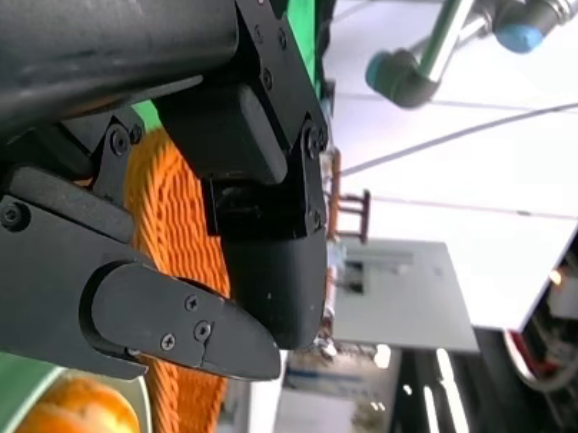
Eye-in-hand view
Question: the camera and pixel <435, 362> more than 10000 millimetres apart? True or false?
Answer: False.

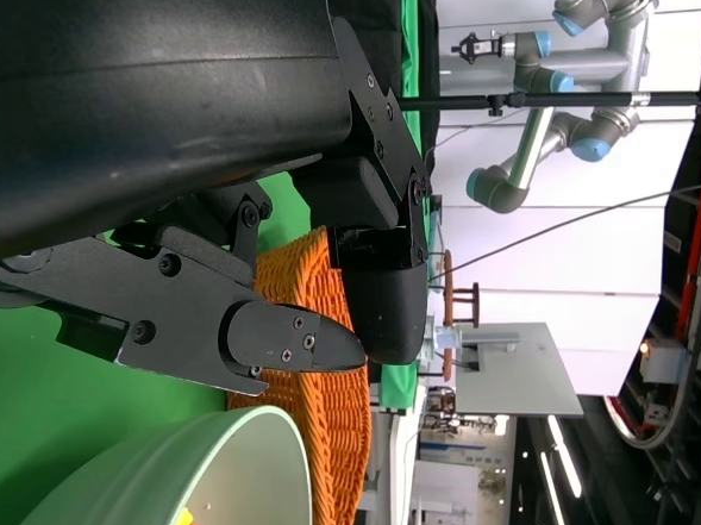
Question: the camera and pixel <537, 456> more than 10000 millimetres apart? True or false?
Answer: False.

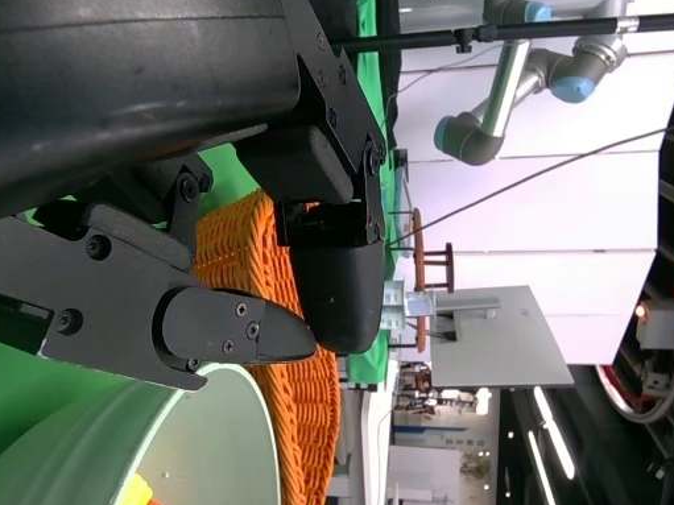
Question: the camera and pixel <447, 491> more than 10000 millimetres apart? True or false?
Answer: False.

